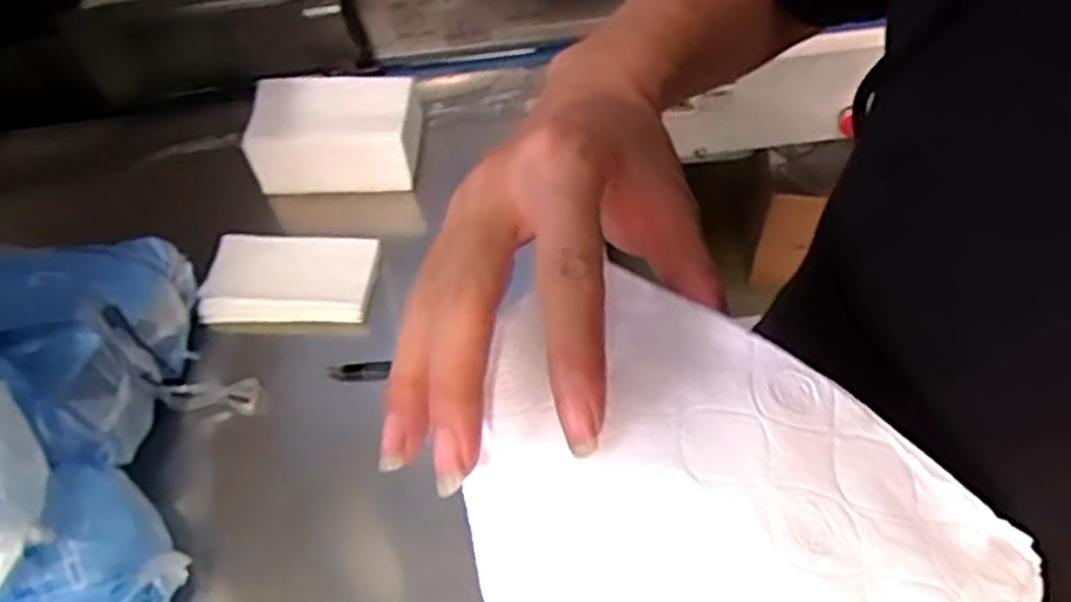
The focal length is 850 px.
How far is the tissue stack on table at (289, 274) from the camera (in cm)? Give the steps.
Opposite edges: (203, 282), (375, 281)
True size ≈ 16.0 cm
Apparent size = sqrt((375 - 203)^2 + (282 - 281)^2) = 172 px
Depth = focal length * true size / apparent size = 850 * 16.0 / 172 = 79.1 cm
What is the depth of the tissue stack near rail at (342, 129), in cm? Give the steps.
Opposite edges: (242, 137), (421, 134)
True size ≈ 17.8 cm
Apparent size = sqrt((421 - 242)^2 + (137 - 134)^2) = 179 px
Depth = focal length * true size / apparent size = 850 * 17.8 / 179 = 84.5 cm
